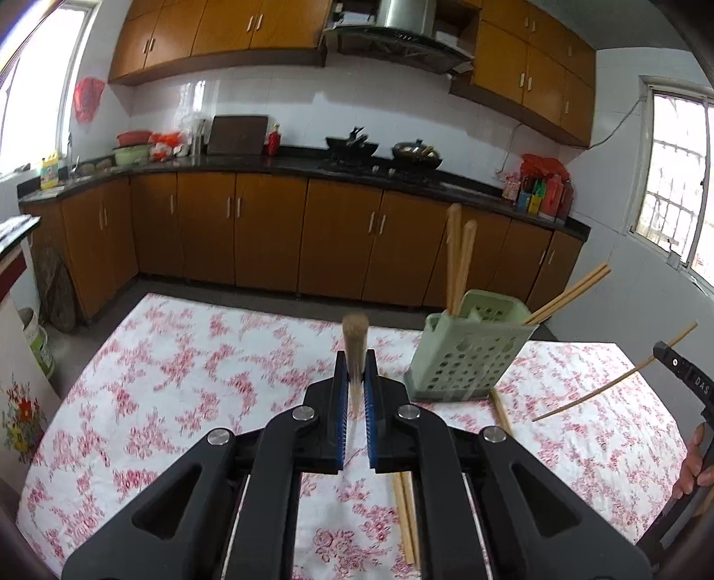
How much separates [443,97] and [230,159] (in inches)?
58.91

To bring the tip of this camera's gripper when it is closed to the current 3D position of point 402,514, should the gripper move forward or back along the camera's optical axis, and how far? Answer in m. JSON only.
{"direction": "forward", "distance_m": 0.070}

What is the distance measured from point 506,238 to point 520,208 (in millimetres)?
486

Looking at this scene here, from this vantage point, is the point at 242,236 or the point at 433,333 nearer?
the point at 433,333

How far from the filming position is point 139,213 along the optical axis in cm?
124.9

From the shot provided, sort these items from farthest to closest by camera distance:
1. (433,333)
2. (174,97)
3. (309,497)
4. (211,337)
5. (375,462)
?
(174,97) → (211,337) → (433,333) → (309,497) → (375,462)

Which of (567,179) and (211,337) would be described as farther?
(567,179)

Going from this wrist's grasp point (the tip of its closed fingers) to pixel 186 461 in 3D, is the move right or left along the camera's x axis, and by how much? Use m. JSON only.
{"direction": "left", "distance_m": 0.045}

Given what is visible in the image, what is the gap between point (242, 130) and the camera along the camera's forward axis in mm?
1526

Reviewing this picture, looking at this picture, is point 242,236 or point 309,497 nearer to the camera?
point 309,497

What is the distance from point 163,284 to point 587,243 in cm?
296.5

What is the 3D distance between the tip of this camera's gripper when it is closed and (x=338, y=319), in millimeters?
1415

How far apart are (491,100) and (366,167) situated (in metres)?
1.027

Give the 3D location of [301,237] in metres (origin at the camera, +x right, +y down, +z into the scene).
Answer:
(-0.288, -0.278, 1.424)

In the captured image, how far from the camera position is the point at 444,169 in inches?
70.75

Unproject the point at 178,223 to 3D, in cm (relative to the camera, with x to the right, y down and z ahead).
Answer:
(-102.4, -38.5, 131.3)

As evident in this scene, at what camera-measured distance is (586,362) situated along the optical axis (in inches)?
18.41

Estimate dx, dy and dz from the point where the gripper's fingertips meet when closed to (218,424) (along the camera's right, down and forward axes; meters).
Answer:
(-0.153, 0.115, 0.123)

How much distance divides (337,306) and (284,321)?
48.17 inches

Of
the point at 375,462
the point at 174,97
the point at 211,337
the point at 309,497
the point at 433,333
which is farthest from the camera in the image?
the point at 174,97

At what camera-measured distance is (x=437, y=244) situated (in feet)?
4.869

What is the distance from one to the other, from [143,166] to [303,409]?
6.190 ft

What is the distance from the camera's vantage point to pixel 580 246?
1.514 meters

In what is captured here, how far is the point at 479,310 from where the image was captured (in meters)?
0.333

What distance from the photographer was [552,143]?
1.654 m

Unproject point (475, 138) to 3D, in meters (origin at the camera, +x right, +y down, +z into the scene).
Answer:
(0.885, -1.122, 1.677)

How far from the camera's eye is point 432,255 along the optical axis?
1.518m
